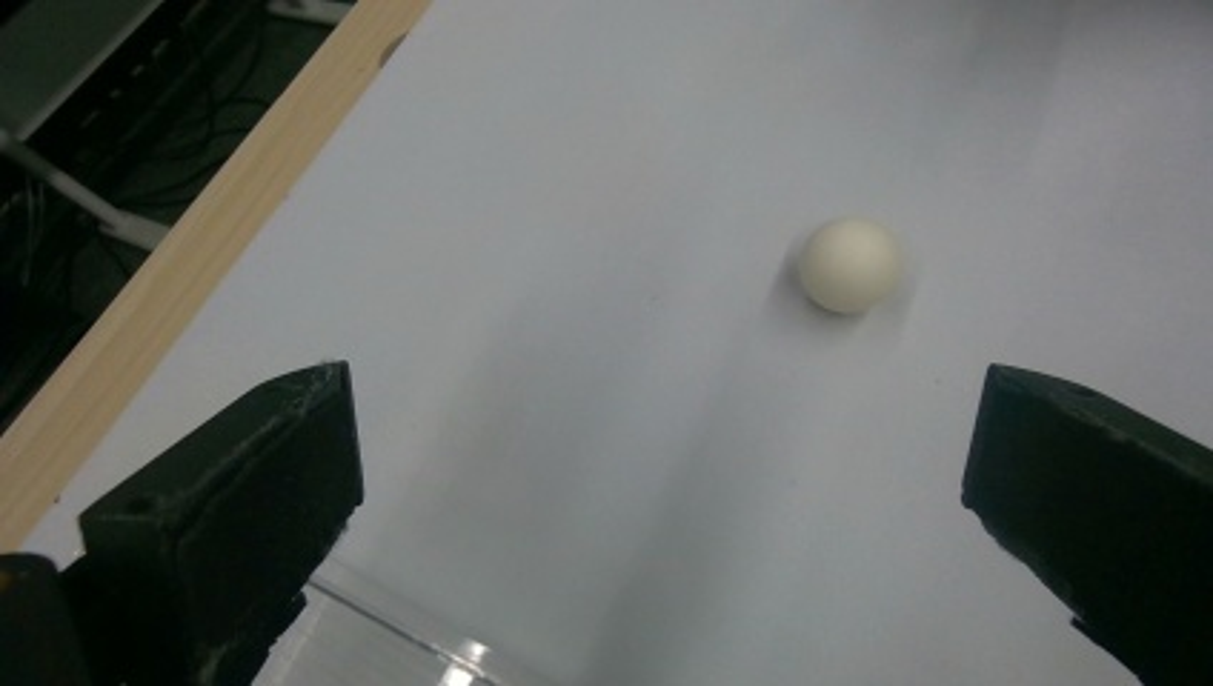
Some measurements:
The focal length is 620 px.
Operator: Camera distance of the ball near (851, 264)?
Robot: 24.6 cm
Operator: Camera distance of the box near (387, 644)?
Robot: 25.3 cm
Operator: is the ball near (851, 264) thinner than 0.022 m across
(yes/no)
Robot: No
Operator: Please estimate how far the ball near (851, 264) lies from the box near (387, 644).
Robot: 24.3 cm
